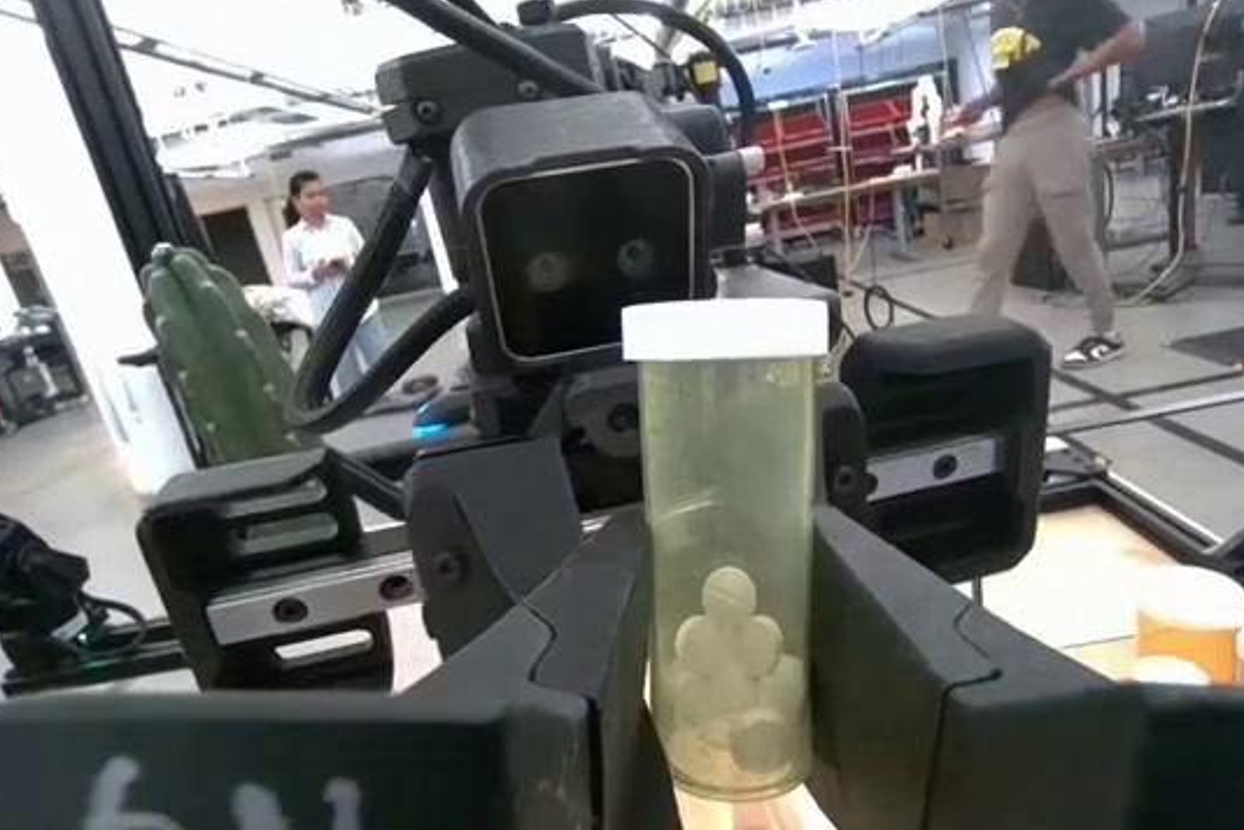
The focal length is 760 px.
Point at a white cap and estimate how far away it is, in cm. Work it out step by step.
Position in the image: (690, 329)
Endpoints: (623, 329), (828, 329)
Apparent size = 828 - 623 = 205 px
Actual size ~ 2.5 cm
Distance = focal length * actual size / apparent size = 760 * 2.5 / 205 = 9.3 cm
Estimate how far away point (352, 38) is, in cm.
438.0
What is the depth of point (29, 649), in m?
0.684
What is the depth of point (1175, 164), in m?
4.290
